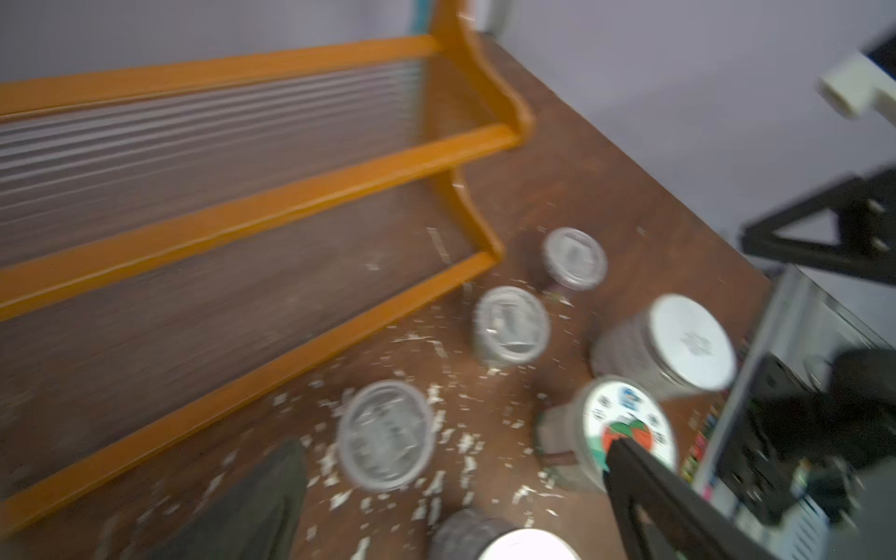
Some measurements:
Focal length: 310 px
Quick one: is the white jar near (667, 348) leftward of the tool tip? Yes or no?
no
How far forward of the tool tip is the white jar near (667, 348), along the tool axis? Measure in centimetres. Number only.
15.7
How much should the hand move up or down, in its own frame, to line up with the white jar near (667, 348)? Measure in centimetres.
down by 9.0
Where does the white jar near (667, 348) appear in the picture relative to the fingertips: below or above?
above
